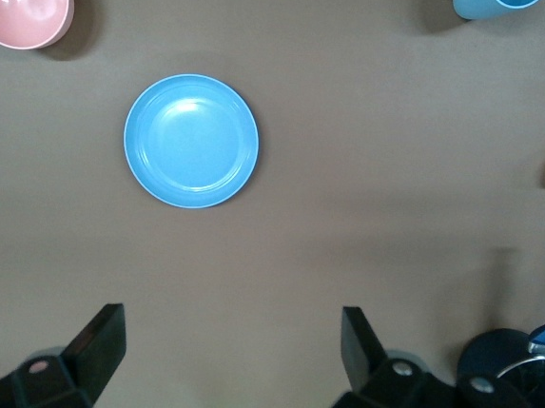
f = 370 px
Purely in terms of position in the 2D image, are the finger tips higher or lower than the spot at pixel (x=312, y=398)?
higher
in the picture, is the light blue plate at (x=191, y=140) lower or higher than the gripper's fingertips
higher
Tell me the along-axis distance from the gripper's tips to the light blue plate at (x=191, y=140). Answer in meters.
0.409
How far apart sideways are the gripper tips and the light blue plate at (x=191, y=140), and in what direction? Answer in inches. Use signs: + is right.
-3.6
